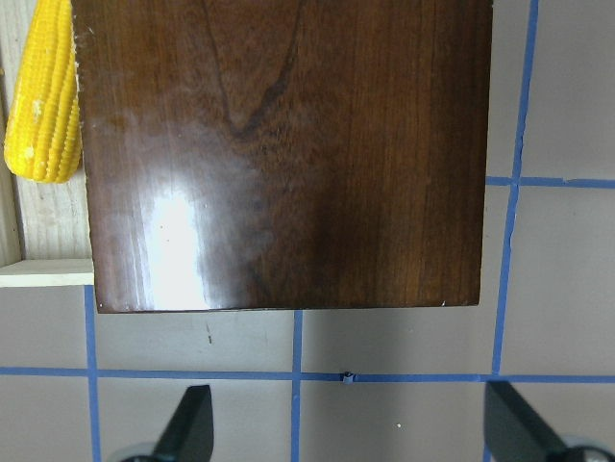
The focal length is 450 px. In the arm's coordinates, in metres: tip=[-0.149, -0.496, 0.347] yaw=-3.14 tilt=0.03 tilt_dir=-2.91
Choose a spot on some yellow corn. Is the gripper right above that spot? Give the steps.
Yellow corn: at (43, 134)
Where the gripper would land: (323, 295)
Gap right in the picture: about -0.202 m
Gap up in the picture: about 0.115 m
Picture right, in the arm's axes = (cos(yaw), sin(yaw)) = (cos(-3.14), sin(-3.14)) = (-1.000, -0.002)
Picture up, in the arm's axes = (-sin(yaw), cos(yaw)) = (0.002, -1.000)
Move = gap right * picture right + gap up * picture up = -0.202 * (-1.000, -0.002) + 0.115 * (0.002, -1.000) = (0.202, -0.115) m
Goal = tip + move = (-0.149, -0.496) + (0.202, -0.115) = (0.053, -0.611) m
Distance to move = sqrt(0.202^2 + (-0.115)^2) = 0.232 m
Lined up (within 0.02 m)? 0.232 >= 0.02, so no
